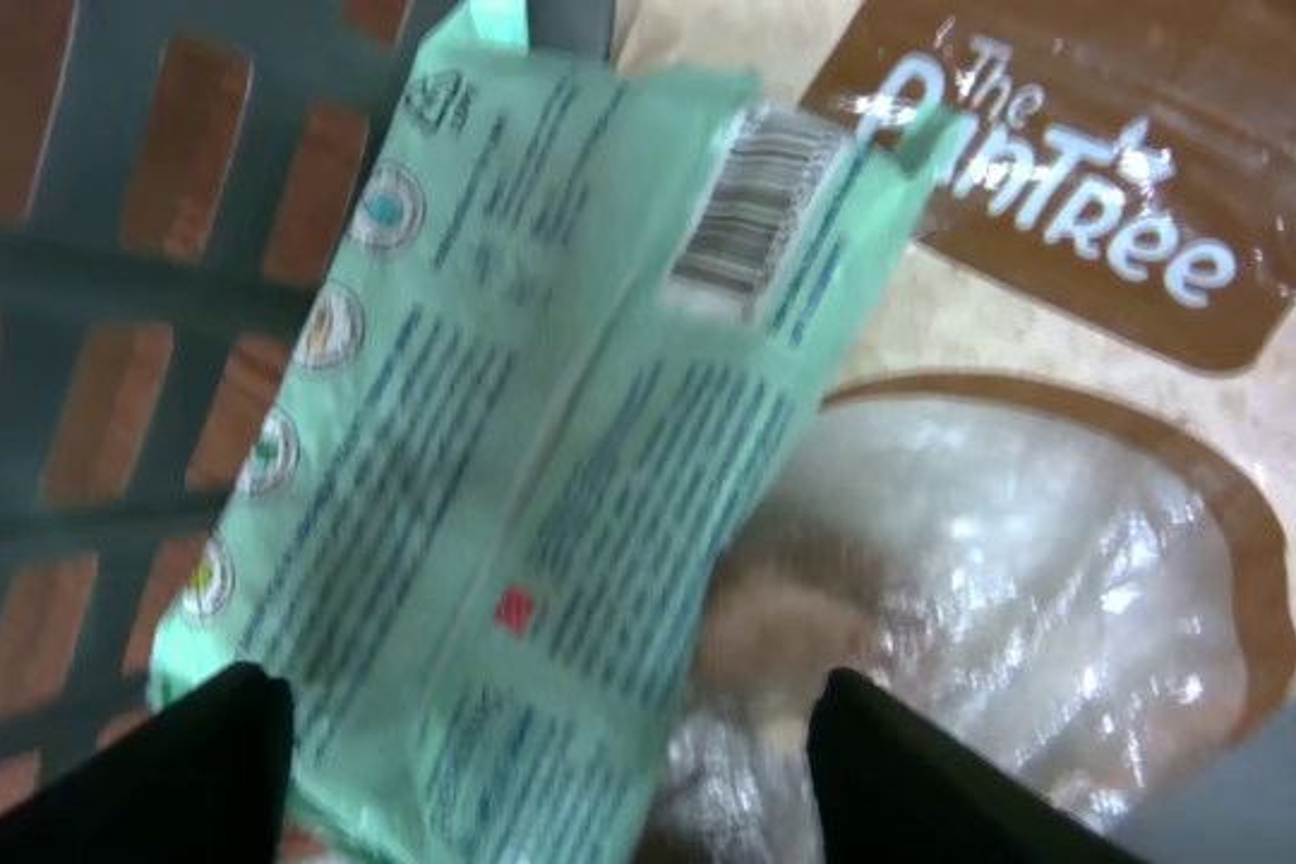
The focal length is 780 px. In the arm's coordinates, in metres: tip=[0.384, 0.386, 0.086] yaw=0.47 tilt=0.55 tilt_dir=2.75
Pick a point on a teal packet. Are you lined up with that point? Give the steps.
Teal packet: pixel (625, 236)
Spot straight below the gripper: (534, 703)
Error right in the picture: about 0.007 m
Error up in the picture: about 0.059 m
Picture right, in the arm's axes = (cos(yaw), sin(yaw)) = (cos(0.47), sin(0.47)) = (0.892, 0.453)
Picture up, in the arm's axes = (-sin(yaw), cos(yaw)) = (-0.453, 0.892)
Move = error right * picture right + error up * picture up = 0.007 * (0.892, 0.453) + 0.059 * (-0.453, 0.892) = (-0.020, 0.056) m
Goal = tip + move = (0.384, 0.386) + (-0.020, 0.056) = (0.364, 0.442) m
Length of the move = sqrt((-0.020)^2 + 0.056^2) = 0.059 m
Lined up (within 0.02 m)? 0.059 >= 0.02, so no
